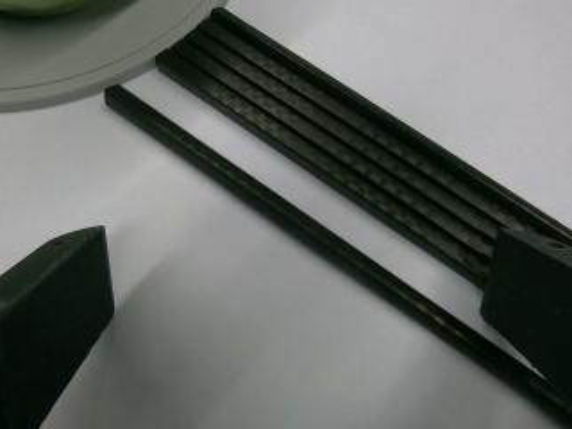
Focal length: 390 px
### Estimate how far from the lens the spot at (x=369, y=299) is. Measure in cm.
10.0

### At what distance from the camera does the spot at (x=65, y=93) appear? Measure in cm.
12.0

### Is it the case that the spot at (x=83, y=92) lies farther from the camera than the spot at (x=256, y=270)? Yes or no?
yes

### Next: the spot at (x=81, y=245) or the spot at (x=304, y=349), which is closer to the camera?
spot at (x=81, y=245)

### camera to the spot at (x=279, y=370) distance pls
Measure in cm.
9.2

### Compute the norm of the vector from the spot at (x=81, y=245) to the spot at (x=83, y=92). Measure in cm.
7.3

